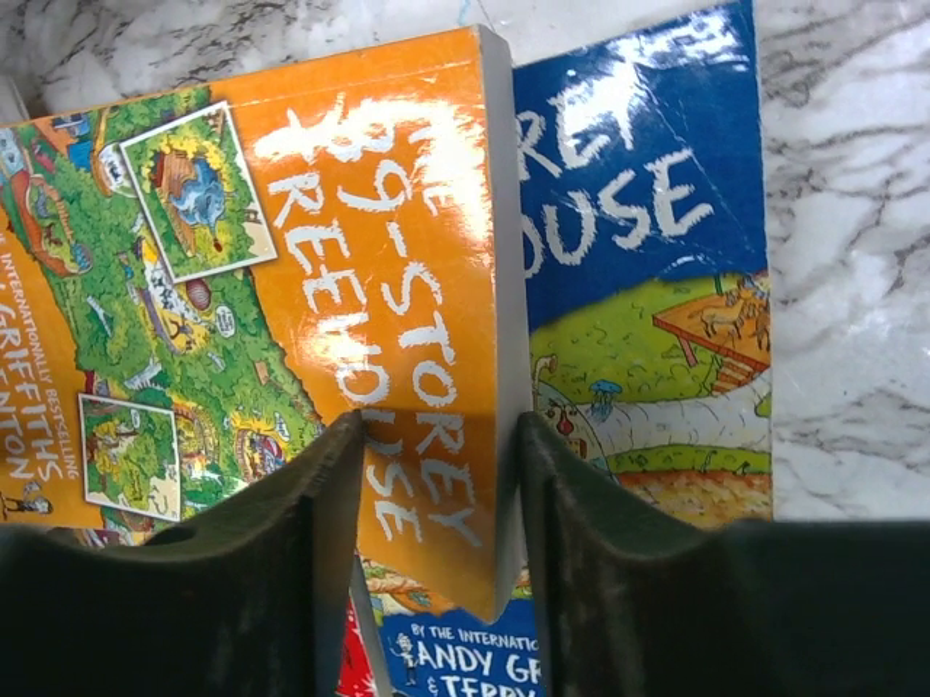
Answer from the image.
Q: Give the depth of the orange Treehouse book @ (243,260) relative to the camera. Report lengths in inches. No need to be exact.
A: 6 inches
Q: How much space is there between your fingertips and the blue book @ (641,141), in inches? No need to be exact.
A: 3 inches
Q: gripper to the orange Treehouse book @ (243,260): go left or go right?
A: Left
